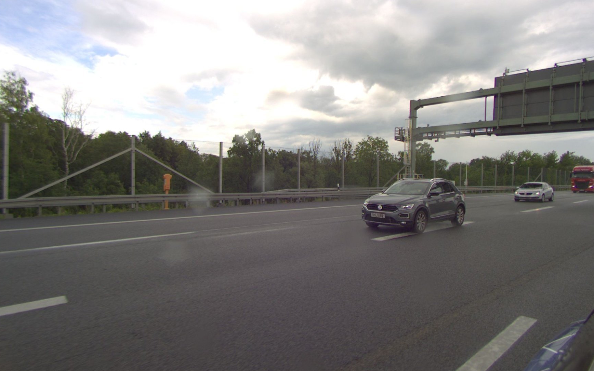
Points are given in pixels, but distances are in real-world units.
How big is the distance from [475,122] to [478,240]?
29.9 meters

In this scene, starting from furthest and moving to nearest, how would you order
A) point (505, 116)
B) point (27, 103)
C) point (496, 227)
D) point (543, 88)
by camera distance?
point (27, 103) > point (505, 116) > point (543, 88) > point (496, 227)

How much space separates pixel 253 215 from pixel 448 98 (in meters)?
30.0

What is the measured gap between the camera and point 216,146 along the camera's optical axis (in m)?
23.9

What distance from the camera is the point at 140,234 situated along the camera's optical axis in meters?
8.83

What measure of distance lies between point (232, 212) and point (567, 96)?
30987 millimetres

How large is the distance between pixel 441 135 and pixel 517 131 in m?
6.89

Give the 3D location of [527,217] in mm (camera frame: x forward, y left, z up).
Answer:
(14126, -9232, -1210)

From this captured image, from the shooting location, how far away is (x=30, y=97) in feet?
139

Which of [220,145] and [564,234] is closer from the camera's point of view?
[564,234]

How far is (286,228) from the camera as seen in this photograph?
1015 centimetres

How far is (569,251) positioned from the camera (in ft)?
23.9

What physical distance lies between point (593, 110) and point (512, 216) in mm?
21081

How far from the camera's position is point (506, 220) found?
12841mm

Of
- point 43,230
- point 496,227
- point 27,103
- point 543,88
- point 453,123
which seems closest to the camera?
point 43,230

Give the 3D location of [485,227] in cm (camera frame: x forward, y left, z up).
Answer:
(1089, -583, -124)

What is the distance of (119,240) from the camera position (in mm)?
7836

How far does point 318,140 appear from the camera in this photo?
199 feet

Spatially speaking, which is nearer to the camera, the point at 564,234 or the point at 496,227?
the point at 564,234

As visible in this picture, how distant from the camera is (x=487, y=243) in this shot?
824 cm

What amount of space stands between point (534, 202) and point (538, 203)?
16cm

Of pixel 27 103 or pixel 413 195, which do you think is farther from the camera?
pixel 27 103

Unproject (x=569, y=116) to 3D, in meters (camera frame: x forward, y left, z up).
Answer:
(29.00, -22.42, 5.51)
